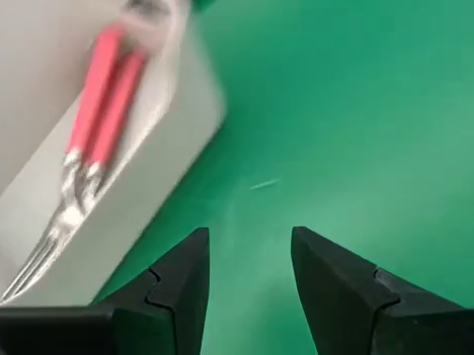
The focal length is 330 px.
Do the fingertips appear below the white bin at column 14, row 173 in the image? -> yes
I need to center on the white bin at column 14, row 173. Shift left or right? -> left
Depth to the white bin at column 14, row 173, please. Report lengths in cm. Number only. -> 27.1
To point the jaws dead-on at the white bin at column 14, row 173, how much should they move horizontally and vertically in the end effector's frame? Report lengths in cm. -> left 18.2 and down 2.8
